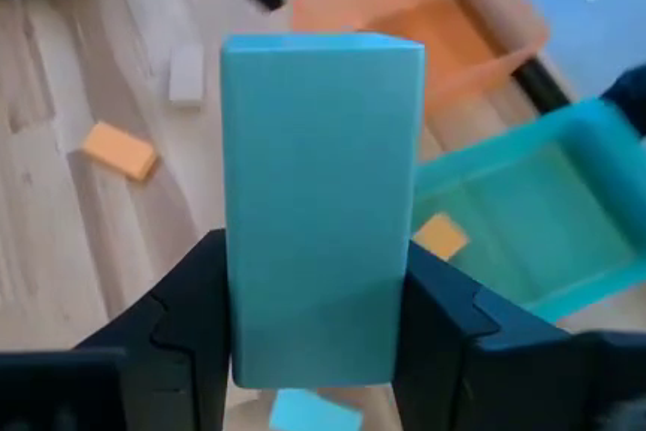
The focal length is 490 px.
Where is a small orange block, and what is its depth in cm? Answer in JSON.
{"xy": [441, 234], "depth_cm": 36.7}
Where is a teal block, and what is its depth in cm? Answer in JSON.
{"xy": [320, 181], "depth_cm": 7.5}
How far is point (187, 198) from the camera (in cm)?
42.2
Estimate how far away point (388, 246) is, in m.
0.078
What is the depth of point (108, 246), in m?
0.407
